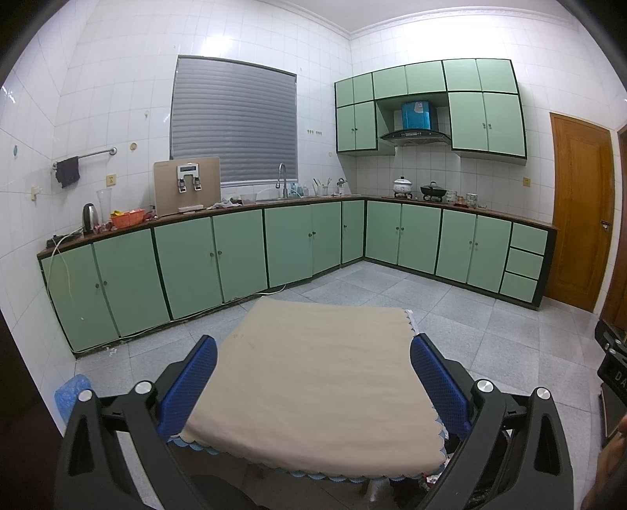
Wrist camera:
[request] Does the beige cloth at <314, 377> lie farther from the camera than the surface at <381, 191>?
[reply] no
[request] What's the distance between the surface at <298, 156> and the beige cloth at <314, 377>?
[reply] Around 2565 mm, point to point.
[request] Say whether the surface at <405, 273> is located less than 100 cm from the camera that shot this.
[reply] no
